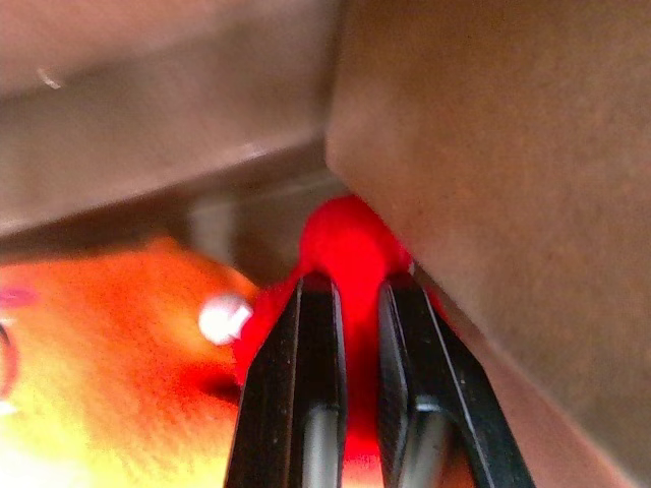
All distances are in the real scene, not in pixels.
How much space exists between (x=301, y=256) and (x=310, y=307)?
0.02m

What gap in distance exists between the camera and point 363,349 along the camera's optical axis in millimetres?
81

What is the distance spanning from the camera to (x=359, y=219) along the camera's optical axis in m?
0.09

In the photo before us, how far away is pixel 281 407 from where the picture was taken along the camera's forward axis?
0.199 ft

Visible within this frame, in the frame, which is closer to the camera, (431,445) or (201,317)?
(431,445)

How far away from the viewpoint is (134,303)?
5.08 inches

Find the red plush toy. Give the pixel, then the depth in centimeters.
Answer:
[347, 245], 8.6 centimeters

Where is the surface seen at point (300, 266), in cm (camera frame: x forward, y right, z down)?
(9.6, -0.5, 0.6)

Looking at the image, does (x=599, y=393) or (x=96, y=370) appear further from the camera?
(x=96, y=370)

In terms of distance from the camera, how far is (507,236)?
6.2 centimetres

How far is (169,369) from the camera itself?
0.12 metres

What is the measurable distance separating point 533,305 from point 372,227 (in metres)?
0.04

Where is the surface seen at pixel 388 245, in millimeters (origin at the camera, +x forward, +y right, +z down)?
(87, 15, 1)

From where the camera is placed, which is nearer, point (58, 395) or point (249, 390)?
point (249, 390)

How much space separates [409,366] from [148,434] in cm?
8.9

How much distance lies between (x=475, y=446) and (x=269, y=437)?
0.03 meters

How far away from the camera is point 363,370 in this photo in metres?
0.08

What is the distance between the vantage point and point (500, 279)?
2.53 inches
